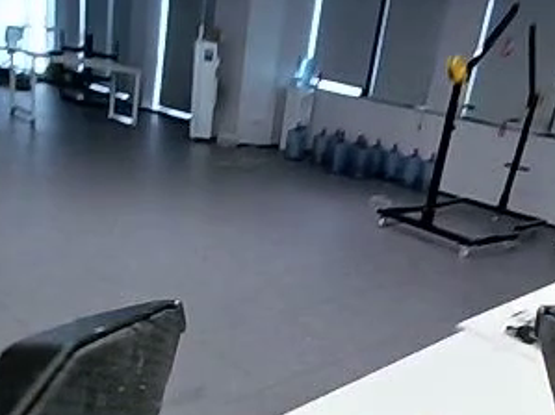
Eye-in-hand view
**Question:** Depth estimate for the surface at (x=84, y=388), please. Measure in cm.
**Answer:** 7.2

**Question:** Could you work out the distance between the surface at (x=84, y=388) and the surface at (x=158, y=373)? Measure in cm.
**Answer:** 2.4

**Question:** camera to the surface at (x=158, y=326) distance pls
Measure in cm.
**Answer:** 9.7

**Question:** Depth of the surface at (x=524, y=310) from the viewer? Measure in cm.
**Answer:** 103.7

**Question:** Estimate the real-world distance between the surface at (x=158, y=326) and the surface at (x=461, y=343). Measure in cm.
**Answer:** 84.5

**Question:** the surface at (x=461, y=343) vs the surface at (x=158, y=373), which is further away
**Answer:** surface at (x=461, y=343)

